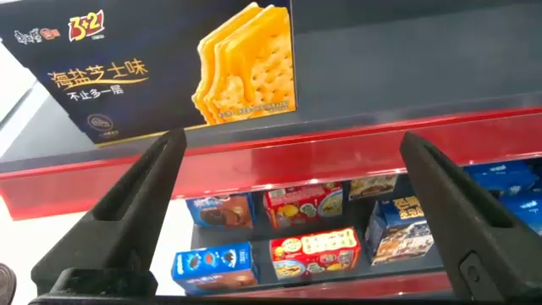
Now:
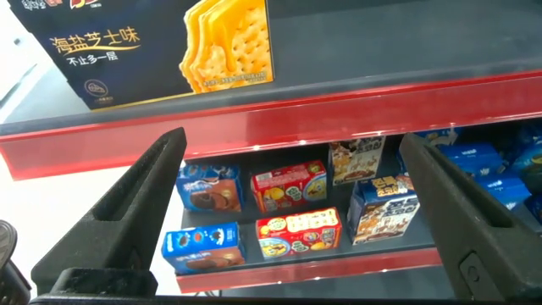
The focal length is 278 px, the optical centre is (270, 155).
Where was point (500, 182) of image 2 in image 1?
[534, 203]
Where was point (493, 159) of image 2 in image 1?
[525, 176]
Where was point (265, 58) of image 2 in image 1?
[288, 86]
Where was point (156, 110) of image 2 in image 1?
hidden
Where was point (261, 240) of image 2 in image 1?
[275, 262]
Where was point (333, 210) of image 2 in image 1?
[351, 230]
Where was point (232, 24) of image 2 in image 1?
[252, 52]
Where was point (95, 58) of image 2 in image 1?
[98, 93]
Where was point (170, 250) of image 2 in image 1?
[180, 272]
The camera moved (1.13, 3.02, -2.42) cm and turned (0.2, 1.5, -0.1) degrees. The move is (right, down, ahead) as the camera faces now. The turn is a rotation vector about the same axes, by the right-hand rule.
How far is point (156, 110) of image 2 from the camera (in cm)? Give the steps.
In image 1: hidden, so can't triangulate
Depth by eye ≈ 22.8 cm
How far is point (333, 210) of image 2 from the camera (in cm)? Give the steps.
In image 1: (351, 230)
Lens distortion: small
Without the rotation = (351, 230) rotated by (-0.2, -1.5, 0.1) degrees = (343, 231)
Shift in y = 231 - 210 = 21 px
Pixels from centre = 231 - 155 = 76 px
Depth = (focal length * move down - pixels from centre * move ahead) / shift = (278 * 3.02 - 76 * (-2.42)) / 21 = (839.56 - (-183.92)) / 21 = 1023.48 / 21 = 48.7 cm
